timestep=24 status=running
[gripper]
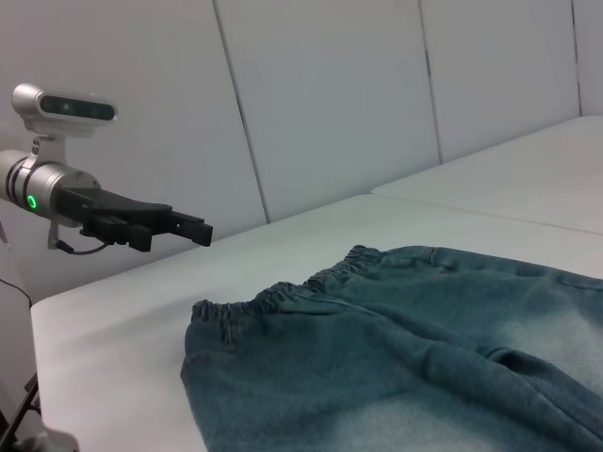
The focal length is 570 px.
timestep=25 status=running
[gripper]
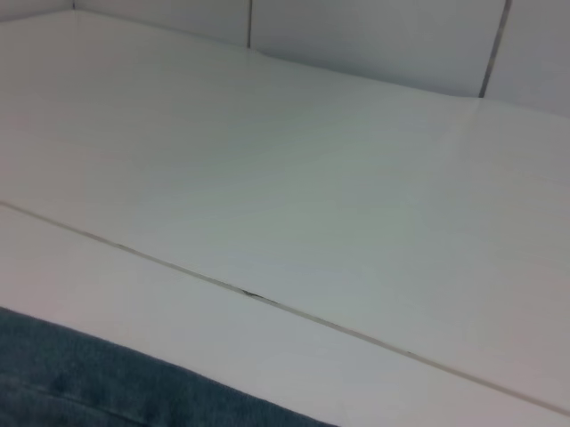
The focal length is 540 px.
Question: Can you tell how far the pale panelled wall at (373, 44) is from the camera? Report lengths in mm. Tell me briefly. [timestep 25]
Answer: About 868mm.

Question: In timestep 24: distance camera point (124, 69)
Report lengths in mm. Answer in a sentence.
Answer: The camera is 924mm from point (124, 69).

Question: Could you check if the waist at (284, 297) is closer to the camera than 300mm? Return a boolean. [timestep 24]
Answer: false

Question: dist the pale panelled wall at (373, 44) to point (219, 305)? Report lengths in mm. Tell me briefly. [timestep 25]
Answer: About 623mm, straight-line.

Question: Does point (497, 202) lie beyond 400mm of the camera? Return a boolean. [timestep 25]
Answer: true

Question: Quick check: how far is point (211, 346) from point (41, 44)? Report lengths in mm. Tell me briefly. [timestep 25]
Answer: Approximately 781mm.

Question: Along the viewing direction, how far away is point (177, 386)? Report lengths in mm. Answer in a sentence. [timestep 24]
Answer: It's 536mm away.

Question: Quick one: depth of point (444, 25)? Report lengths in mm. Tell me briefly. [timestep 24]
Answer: 1149mm, roughly.

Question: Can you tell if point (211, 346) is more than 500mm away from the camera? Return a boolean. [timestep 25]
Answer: false

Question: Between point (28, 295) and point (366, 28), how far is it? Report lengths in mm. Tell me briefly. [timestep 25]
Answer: Roughly 672mm in a straight line.

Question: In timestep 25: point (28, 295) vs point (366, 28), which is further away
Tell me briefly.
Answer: Point (366, 28).

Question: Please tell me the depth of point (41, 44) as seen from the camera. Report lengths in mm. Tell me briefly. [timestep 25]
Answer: Maybe 919mm.

